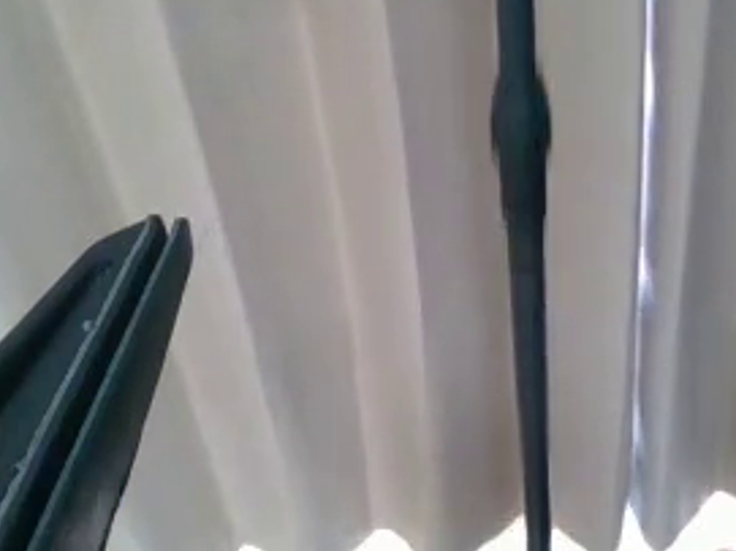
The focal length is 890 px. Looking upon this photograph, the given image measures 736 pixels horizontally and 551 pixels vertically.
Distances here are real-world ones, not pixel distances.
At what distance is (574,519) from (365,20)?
1.992 ft

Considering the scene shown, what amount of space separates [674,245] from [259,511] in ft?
1.784

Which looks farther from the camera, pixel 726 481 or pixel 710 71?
pixel 726 481

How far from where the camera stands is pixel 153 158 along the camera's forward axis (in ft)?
2.345

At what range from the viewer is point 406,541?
1016mm

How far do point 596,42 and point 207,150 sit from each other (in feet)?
1.020

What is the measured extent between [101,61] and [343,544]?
633 mm

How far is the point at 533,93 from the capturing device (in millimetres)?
375

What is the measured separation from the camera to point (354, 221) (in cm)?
74.4

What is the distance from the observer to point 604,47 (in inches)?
25.24

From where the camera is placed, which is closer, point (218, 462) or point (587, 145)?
point (587, 145)

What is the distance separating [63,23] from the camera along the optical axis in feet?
2.110

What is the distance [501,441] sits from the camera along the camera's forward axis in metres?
0.908

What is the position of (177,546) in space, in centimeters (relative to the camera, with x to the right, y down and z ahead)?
(-21.8, 31.5, 104.6)

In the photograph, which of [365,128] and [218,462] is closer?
[365,128]

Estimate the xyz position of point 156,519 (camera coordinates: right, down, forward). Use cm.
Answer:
(-23.5, 27.4, 101.3)

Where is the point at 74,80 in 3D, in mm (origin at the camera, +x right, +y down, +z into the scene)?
(-214, -145, 671)

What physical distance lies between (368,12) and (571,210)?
23.3 centimetres

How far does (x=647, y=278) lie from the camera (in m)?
0.758

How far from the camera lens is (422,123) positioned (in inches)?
27.09

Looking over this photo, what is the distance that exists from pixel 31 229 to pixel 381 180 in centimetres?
29.6
